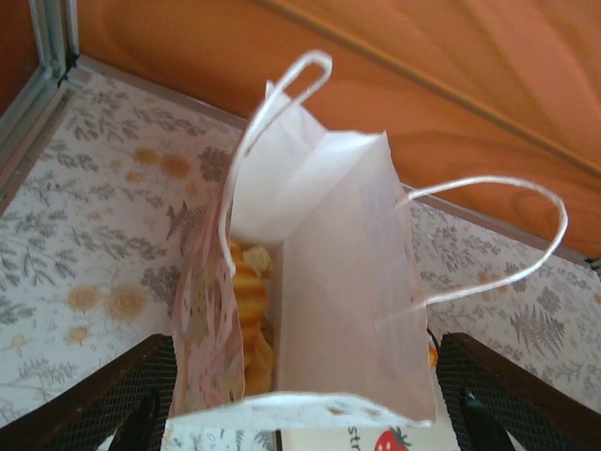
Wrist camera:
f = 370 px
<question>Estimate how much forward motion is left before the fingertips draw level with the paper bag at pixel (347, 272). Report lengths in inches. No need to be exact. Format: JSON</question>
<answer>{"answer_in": 8}</answer>
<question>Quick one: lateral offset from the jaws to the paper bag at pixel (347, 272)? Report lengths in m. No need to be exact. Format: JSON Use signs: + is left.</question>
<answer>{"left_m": -0.04}</answer>
